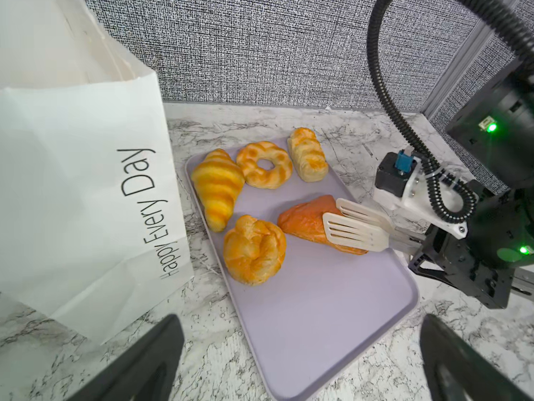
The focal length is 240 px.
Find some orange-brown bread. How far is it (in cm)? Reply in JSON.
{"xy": [255, 241], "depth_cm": 33.3}
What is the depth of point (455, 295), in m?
0.41
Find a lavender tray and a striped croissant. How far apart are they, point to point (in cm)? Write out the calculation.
Lavender tray: pixel (335, 299), depth: about 35.5 cm
Striped croissant: pixel (217, 175), depth: about 37.6 cm
Difference across the image: about 24.7 cm
Depth difference = 37.6 - 35.5 = 2.1 cm
Distance = sqrt(difference across the image^2 + depth difference^2) = sqrt(24.7^2 + 2.1^2) = 24.8 cm
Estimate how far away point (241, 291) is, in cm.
33.1
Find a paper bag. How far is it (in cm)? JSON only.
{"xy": [62, 223], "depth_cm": 15.0}
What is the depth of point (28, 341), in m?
0.25
